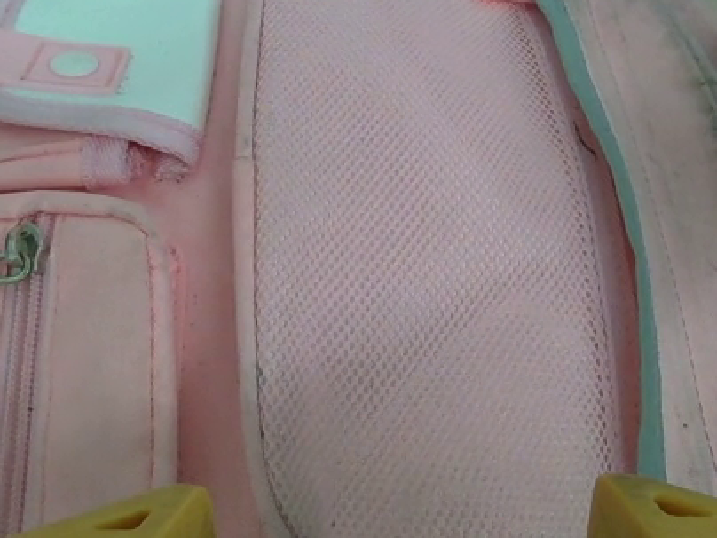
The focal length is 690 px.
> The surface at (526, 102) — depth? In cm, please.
20.3
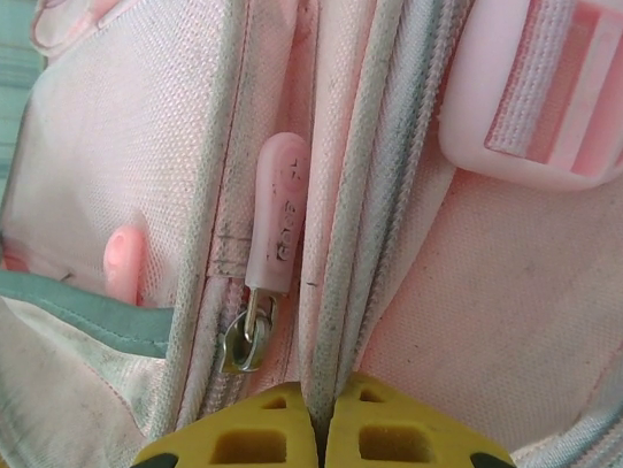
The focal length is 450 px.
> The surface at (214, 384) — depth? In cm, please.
9.4
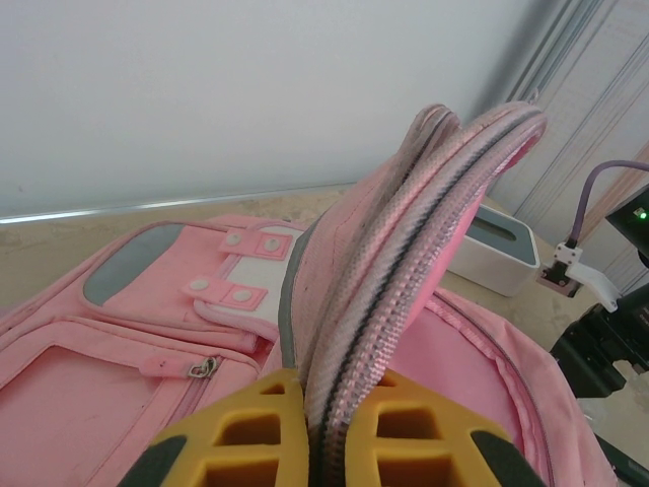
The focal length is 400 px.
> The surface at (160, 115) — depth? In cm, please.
47.6
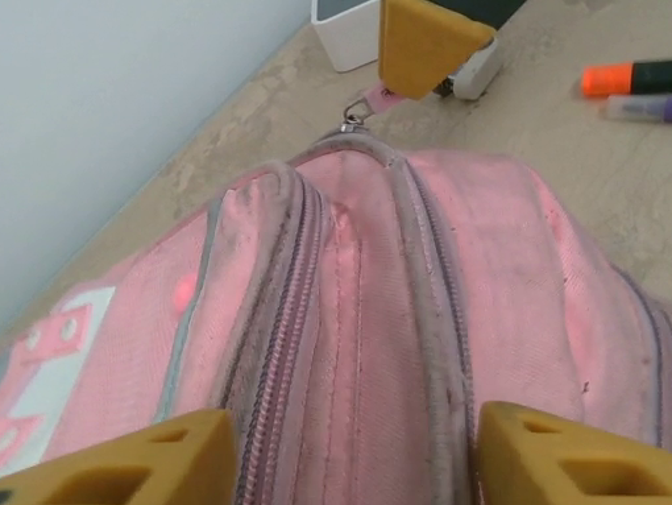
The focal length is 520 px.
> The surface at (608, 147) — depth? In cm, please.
33.4
